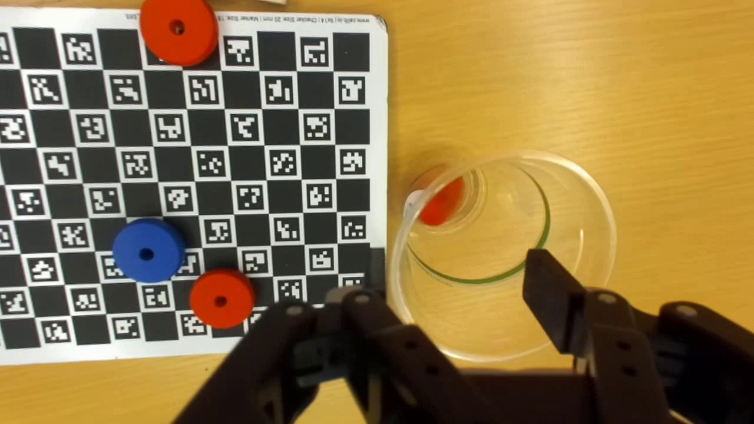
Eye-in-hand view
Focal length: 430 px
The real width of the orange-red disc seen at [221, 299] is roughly 1.5 inches.
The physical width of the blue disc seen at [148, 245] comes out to 1.5 inches.
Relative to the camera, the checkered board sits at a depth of 9.6 inches.
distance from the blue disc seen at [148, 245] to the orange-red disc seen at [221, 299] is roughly 2.0 inches
